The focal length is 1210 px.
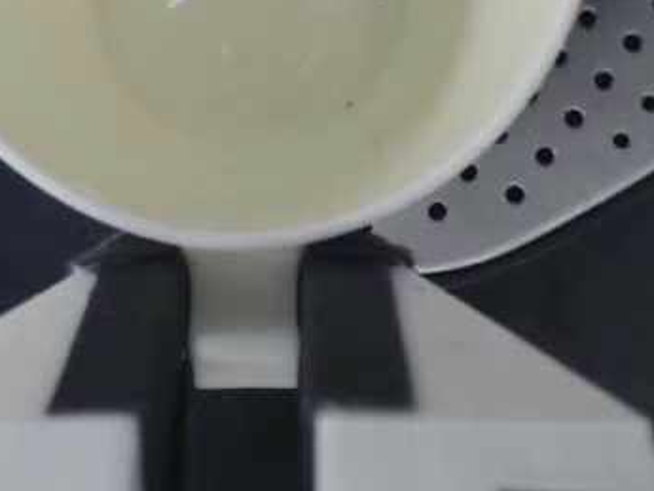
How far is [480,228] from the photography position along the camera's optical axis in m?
0.223

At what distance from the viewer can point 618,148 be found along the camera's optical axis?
8.84 inches

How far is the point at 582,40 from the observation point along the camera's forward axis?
22.6 centimetres

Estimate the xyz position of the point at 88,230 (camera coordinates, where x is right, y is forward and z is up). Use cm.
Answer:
(-5.1, 25.4, 0.3)

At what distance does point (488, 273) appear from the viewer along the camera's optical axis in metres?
0.254

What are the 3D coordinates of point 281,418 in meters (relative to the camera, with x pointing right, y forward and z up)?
(-0.010, 0.252, -0.036)

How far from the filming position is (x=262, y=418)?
0.828 ft

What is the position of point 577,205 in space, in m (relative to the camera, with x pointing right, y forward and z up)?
(0.045, 0.223, 0.007)

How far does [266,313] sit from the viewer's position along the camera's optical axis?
0.119m

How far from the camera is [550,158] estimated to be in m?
0.228

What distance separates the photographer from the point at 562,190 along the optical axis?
224 millimetres

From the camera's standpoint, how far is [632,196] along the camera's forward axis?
9.14 inches
